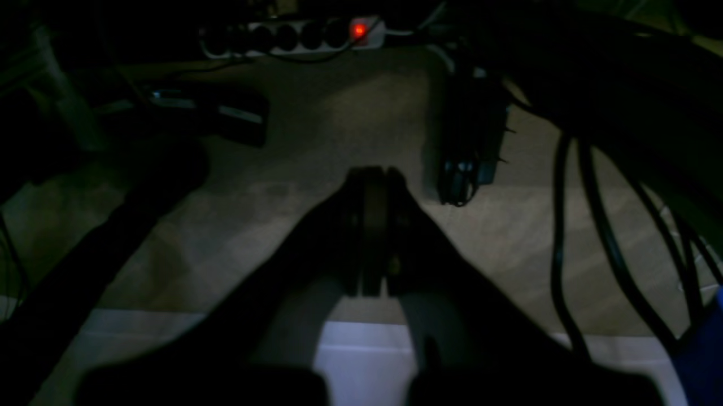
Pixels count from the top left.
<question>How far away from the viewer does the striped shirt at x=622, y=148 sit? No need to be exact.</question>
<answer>striped shirt not found</answer>
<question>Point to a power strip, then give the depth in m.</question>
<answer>x=295, y=37, 0.50 m</answer>
